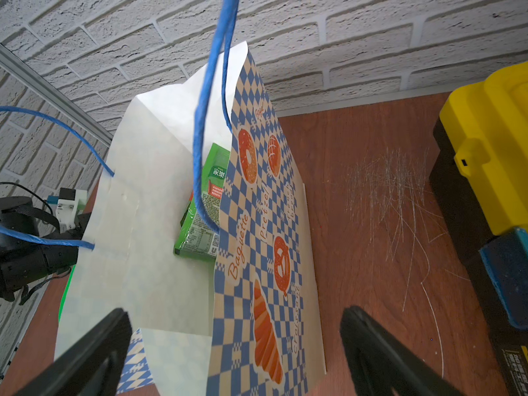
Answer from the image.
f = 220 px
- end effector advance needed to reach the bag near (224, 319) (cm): 2
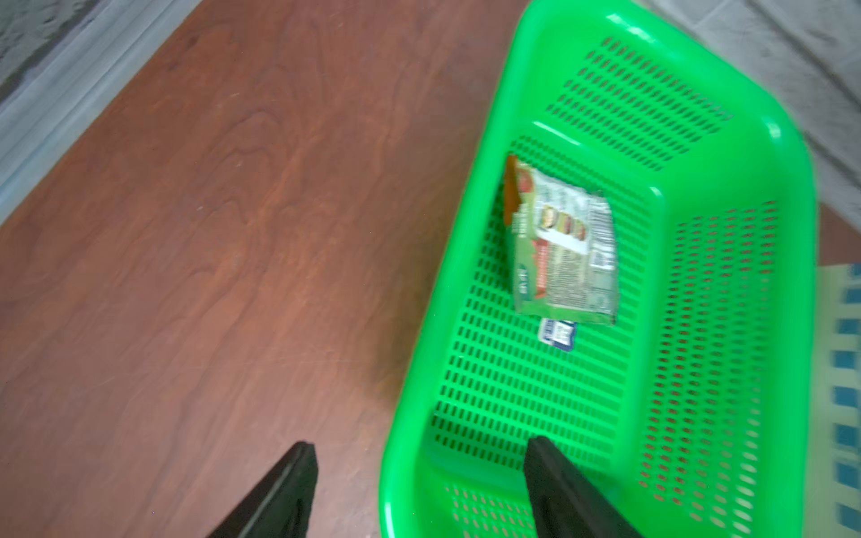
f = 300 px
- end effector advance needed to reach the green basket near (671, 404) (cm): 12
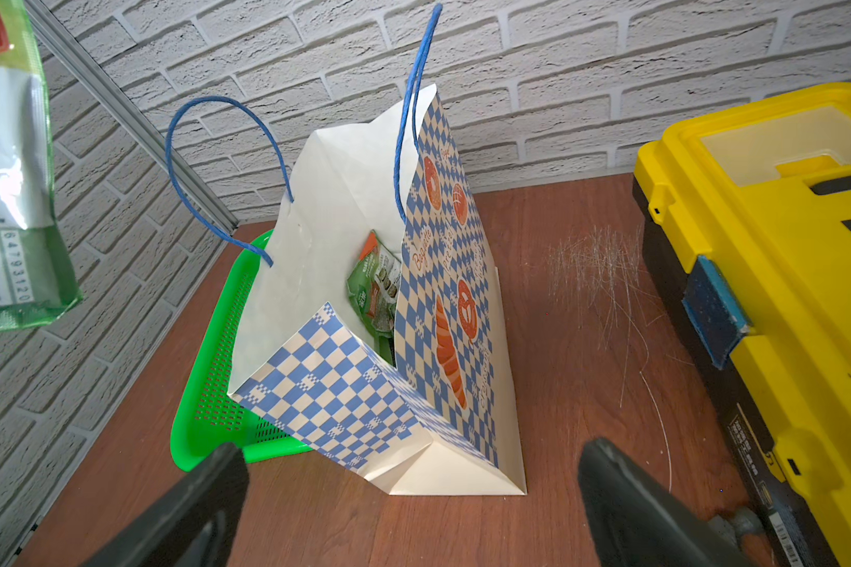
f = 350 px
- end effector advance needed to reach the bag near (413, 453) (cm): 16
